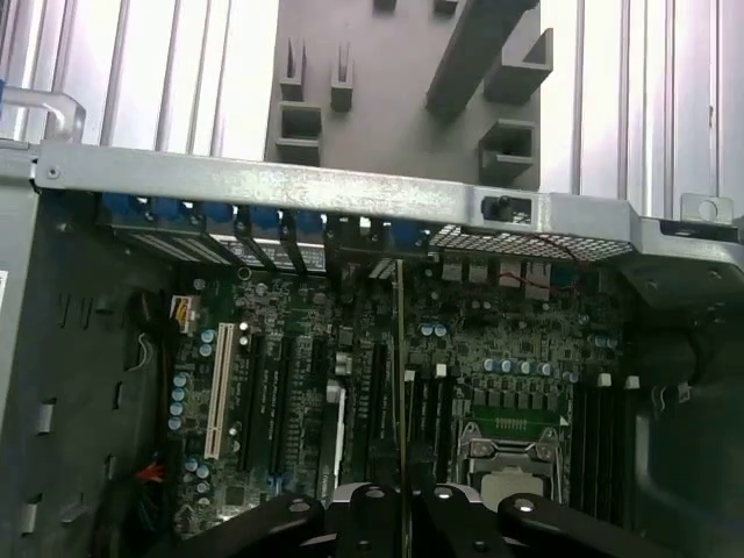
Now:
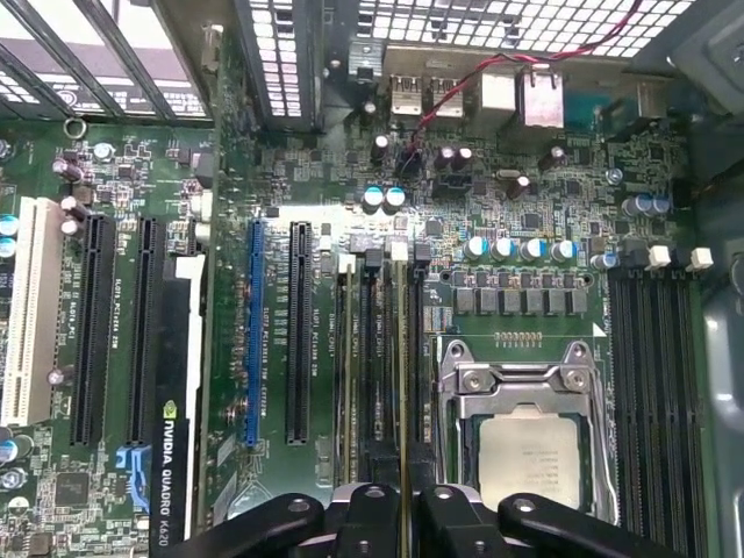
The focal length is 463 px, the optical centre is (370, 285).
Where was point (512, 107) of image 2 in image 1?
[517, 285]
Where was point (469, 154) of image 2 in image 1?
[489, 305]
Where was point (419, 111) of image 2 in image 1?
[459, 278]
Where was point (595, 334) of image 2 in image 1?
[561, 423]
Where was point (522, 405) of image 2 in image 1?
[509, 467]
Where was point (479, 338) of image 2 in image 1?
[486, 422]
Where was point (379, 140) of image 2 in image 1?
[433, 294]
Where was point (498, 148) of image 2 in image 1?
[508, 297]
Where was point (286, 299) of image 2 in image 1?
[368, 389]
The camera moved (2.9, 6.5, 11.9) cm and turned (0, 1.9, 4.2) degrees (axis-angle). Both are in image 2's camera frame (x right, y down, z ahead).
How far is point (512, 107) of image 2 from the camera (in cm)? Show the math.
Match in image 1: (517, 285)
Lens distortion: small
Corrected for the turn = (517, 285) rotated by (0, -1.9, -4.2) degrees = (500, 275)
Disparity in y = 275 - 107 = 168 px
Pixels from centre = 275 - 285 = -10 px
Depth = (focal length * move down - pixels from centre * move ahead) / disparity = (463 * 6.5 - (-10) * 11.9) / 168 = (3009.5 - (-119)) / 168 = 3128.5 / 168 = 18.6 cm
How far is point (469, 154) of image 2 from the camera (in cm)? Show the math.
Match in image 1: (489, 305)
Lens distortion: small
Corrected for the turn = (489, 305) rotated by (0, -1.9, -4.2) degrees = (474, 297)
Disparity in y = 297 - 154 = 143 px
Pixels from centre = 297 - 285 = 12 px
Depth = (focal length * move down - pixels from centre * move ahead) / disparity = (463 * 6.5 - 12 * 11.9) / 143 = (3009.5 - 142.8) / 143 = 2866.7 / 143 = 20.0 cm
